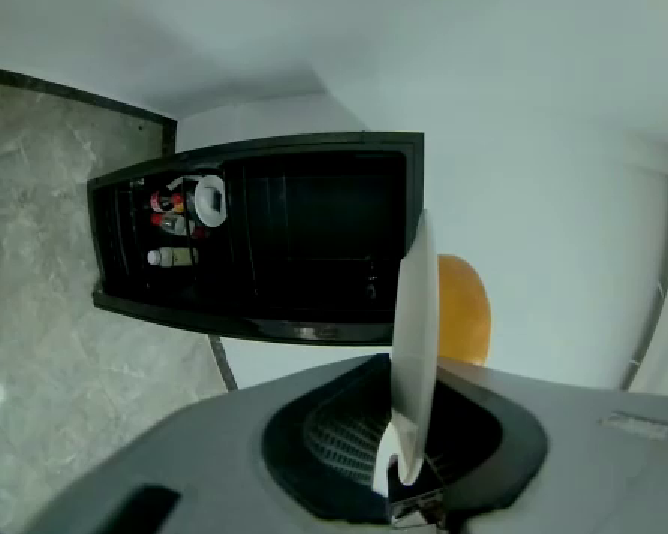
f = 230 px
Input: How far off is the fridge located at (264,240) from whoever took this picture? Round it. Tell me briefly.
Output: 28 inches from the camera.
Input: Give me the range from the camera to the spot at (557,124). Round it. Tell me briefly.
Output: I'd say 18 inches.
Input: How far is the spot at (223,132) from me, looking through this camera? Round it. Tell me briefly.
Output: Its depth is about 29 inches.
Input: What's the range from the camera to the spot at (475,237)? Round it. Tell me briefly.
Output: That's 27 inches.
Input: Depth ordering question: the spot at (324,108) in front of the spot at (240,328) relative to the camera?
Output: No
Input: What's the as-the-crow-flies distance from the spot at (411,201) to the fridge located at (264,240)? Round it. Tell me briefly.
Output: Around 20 inches, point to point.
